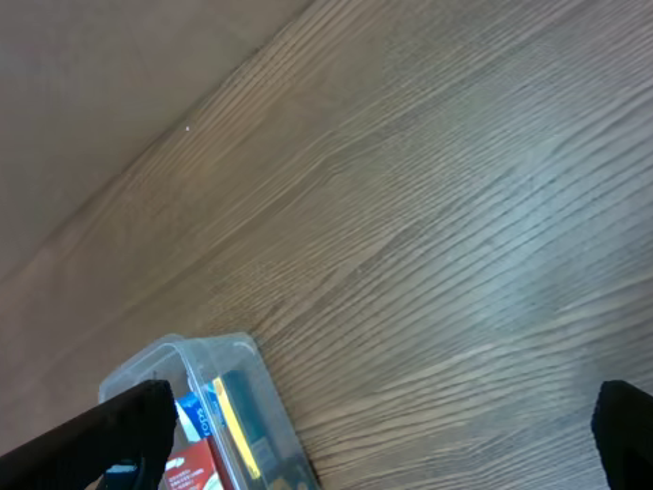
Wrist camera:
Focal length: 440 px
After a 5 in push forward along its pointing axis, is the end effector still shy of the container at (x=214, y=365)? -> yes
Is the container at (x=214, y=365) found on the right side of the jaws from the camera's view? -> no
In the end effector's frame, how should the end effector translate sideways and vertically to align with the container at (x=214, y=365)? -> left by 6.2 in / down by 8.2 in
